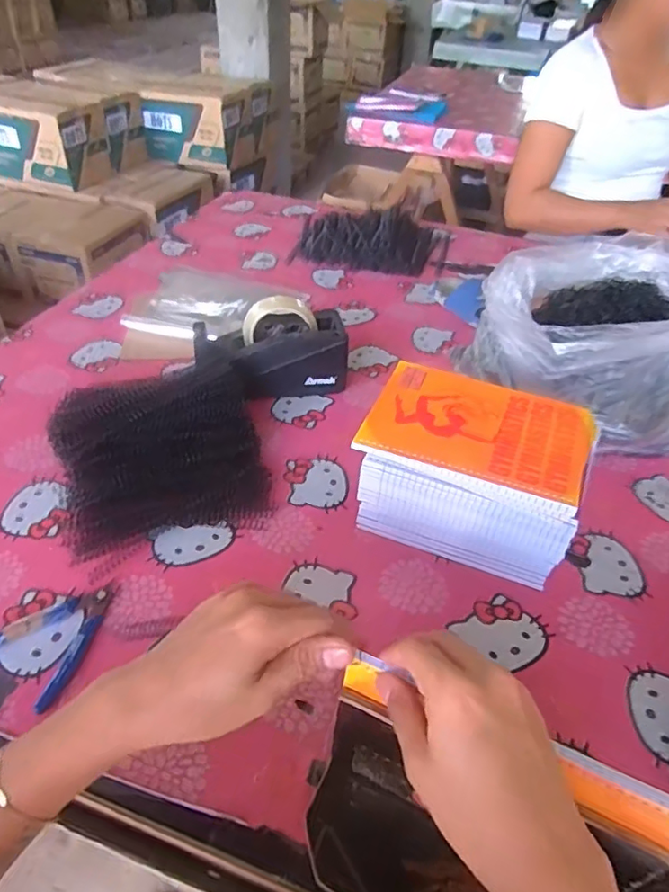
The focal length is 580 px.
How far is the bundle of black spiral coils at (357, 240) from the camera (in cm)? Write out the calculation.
Endpoints: (303, 228), (438, 244)
Actual span ≈ 27.0 cm
Apparent span = sqrt((438 - 303)^2 + (244 - 228)^2) = 136 px
Distance from the camera = focal length * actual span / apparent span = 580 * 27.0 / 136 = 115.1 cm
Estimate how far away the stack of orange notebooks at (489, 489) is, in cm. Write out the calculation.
Endpoints: (353, 437), (579, 504)
Actual span ≈ 24.3 cm
Apparent span = sqrt((579 - 353)^2 + (504 - 437)^2) = 236 px
Distance from the camera = focal length * actual span / apparent span = 580 * 24.3 / 236 = 59.7 cm
